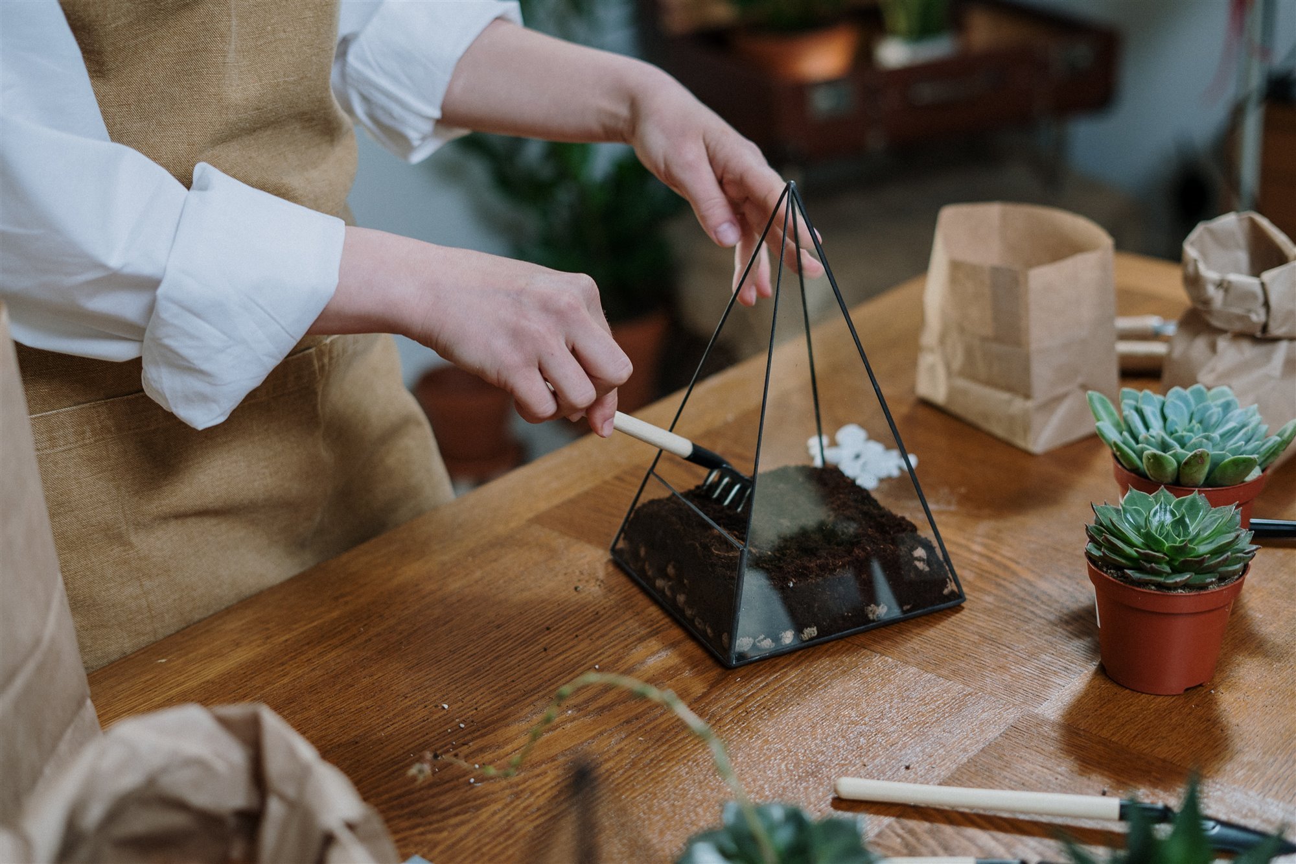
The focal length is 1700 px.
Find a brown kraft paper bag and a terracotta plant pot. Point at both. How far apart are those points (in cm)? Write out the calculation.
Brown kraft paper bag: at (1017, 322), depth: about 100.3 cm
Terracotta plant pot: at (1160, 633), depth: about 78.2 cm
Gap in the image plane: about 15.9 cm
Depth gap = 100.3 - 78.2 = 22.1 cm
Straight-line distance = sqrt(gap in the image plane^2 + depth gap^2) = sqrt(15.9^2 + 22.1^2) = 27.2 cm
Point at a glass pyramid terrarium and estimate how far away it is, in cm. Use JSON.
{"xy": [798, 494], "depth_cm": 87.1}
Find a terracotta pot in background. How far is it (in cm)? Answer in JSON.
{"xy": [1209, 492], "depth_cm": 85.7}
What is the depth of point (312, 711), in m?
0.823
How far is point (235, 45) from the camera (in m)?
0.888
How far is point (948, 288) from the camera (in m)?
1.043
